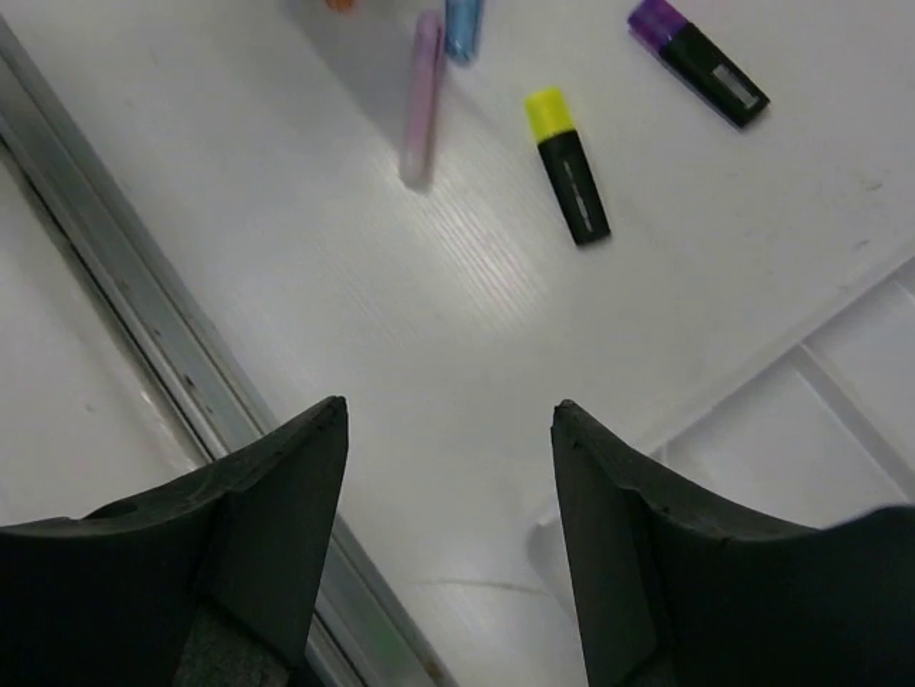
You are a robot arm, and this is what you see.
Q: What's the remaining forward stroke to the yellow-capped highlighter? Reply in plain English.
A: 25.0 centimetres in the pointing direction.
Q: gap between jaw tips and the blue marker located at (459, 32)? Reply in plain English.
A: Close to 33.0 centimetres.
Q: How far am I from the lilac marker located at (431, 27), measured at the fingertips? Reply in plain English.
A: 32.9 centimetres.
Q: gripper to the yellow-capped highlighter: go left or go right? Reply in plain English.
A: The yellow-capped highlighter? right.
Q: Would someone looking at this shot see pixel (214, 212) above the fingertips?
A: Yes.
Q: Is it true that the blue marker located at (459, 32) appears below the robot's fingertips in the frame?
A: No.
